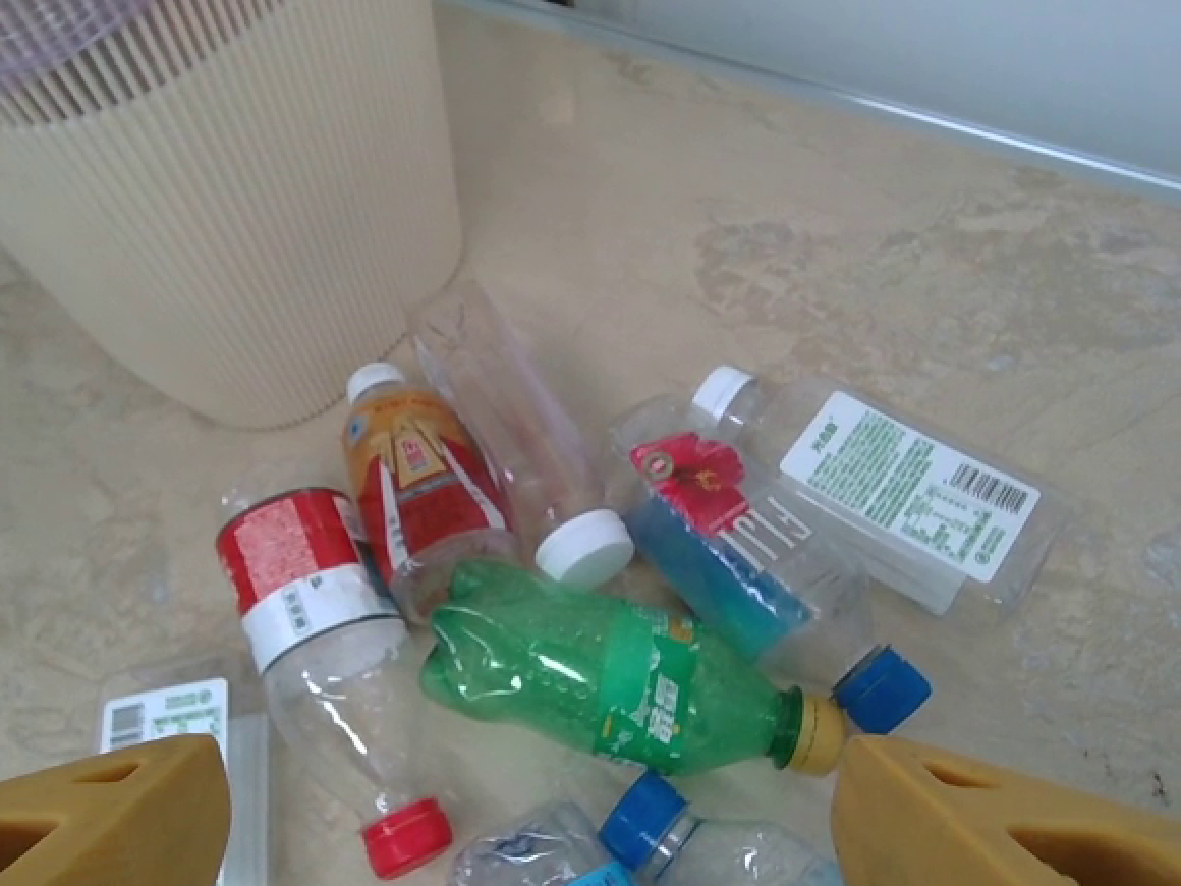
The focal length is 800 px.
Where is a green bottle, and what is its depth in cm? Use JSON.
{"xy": [622, 681], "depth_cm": 29.1}
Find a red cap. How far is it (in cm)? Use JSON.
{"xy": [410, 836], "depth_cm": 29.0}
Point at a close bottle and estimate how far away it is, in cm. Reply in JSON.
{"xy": [322, 626], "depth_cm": 30.9}
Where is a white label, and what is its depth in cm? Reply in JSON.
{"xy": [933, 497], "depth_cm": 33.1}
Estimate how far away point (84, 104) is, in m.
0.26
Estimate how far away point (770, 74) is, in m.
0.56
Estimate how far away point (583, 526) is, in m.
0.33
